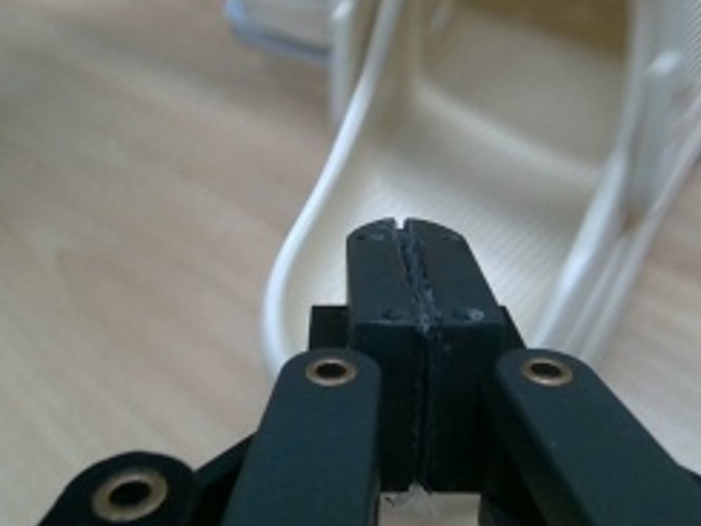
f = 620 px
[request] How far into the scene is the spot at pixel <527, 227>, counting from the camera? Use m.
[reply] 0.214 m.
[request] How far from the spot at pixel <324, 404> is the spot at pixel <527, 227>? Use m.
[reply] 0.163 m.
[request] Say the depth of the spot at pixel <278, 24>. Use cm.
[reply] 26.2 cm.
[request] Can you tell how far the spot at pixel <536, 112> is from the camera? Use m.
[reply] 0.227 m.
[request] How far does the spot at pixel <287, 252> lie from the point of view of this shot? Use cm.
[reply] 22.4 cm.
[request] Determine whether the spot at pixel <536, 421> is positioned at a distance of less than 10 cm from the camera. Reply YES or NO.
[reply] YES.
